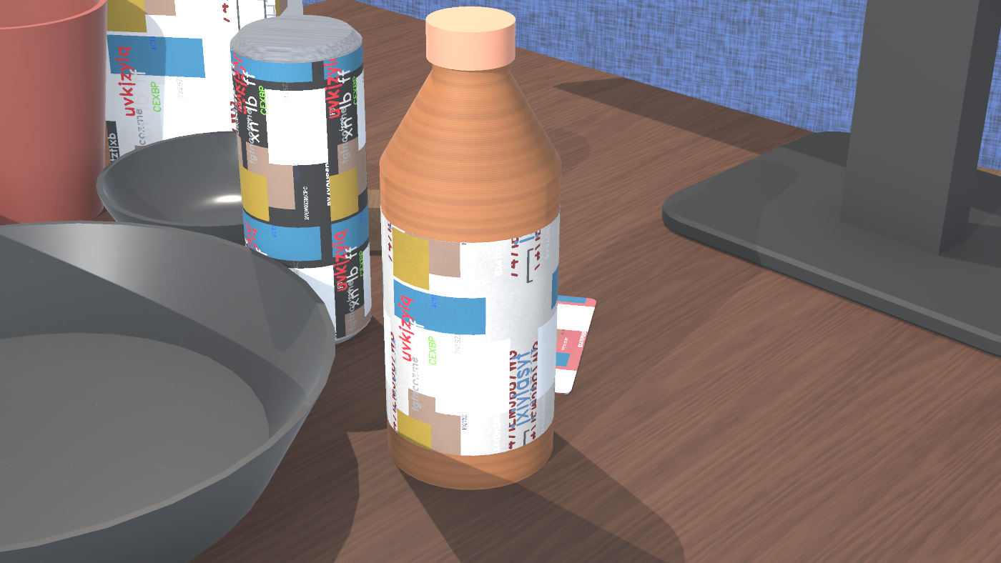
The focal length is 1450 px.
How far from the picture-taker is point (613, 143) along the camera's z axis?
0.85 metres

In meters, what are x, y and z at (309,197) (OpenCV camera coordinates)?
(-0.077, -0.034, 0.589)

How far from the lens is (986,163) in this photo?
110.22 inches

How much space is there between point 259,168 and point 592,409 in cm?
16.6

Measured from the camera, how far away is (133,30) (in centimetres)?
75.6

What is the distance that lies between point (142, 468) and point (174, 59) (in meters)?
0.29

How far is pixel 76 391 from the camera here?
58.2 cm

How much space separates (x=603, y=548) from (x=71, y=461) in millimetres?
200

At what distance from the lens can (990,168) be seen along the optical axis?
2797mm

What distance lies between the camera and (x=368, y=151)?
831 millimetres

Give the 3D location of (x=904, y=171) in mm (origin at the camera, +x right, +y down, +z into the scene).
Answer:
(192, -52, 689)

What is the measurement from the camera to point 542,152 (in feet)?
1.62

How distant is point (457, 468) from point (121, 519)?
13.4 cm

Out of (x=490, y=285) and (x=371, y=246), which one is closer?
(x=490, y=285)

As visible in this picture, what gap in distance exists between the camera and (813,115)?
2.93 meters

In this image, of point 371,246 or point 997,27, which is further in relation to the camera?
point 371,246

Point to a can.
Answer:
(306, 156)

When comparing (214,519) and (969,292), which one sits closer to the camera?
(214,519)
